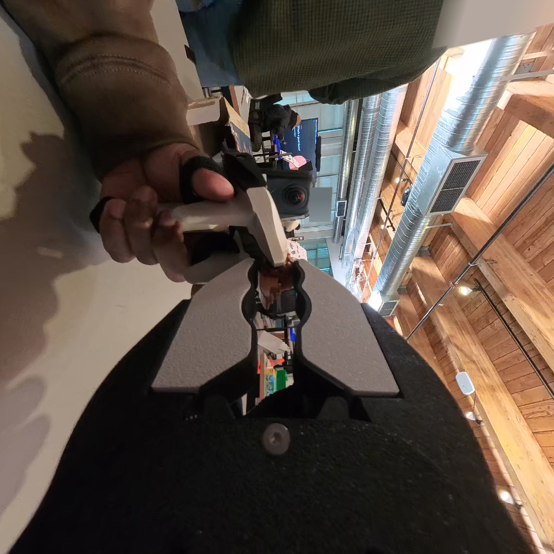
From the lens, the spot at pixel (58, 533) is about 3.8cm away.
The vector from the spot at pixel (105, 114) to the spot at pixel (366, 359) has a length of 23.1cm.
The distance of the spot at pixel (389, 404) from the spot at pixel (58, 533) is about 7.0cm.
From the look of it, the spot at pixel (38, 452) is 14.2cm from the camera.
The actual distance between the spot at pixel (235, 378) and the spot at pixel (38, 452) is close to 17.1cm.
The image puts the spot at pixel (230, 496) at a depth of 4.2cm.
The spot at pixel (389, 404) is at a depth of 6.1cm.
